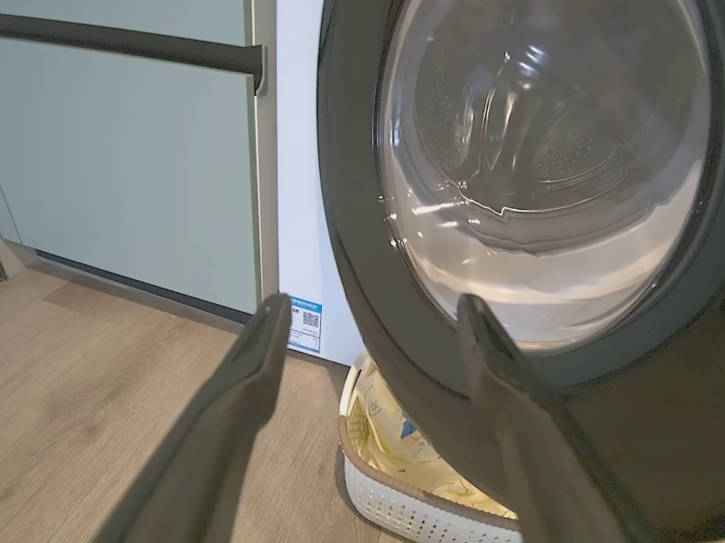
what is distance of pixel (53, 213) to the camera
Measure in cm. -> 74.7 cm
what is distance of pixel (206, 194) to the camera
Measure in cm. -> 61.4 cm
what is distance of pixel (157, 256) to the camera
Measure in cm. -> 72.4 cm
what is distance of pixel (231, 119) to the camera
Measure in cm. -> 53.3 cm
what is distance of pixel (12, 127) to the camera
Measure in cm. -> 66.2 cm
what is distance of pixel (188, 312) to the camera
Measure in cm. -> 85.7 cm
